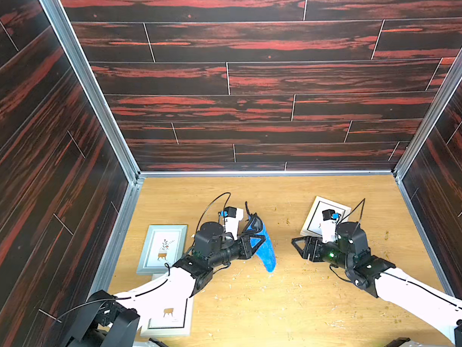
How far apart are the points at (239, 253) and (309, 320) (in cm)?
31.8
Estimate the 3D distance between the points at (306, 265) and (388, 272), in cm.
38.2
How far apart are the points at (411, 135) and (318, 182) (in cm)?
40.3
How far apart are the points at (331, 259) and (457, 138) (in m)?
0.61
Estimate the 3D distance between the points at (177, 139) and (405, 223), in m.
0.95
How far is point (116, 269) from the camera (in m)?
0.95
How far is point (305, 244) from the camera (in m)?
0.76
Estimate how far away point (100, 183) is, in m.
1.01
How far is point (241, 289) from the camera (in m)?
0.91
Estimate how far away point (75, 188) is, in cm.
87.0
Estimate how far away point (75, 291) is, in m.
0.87
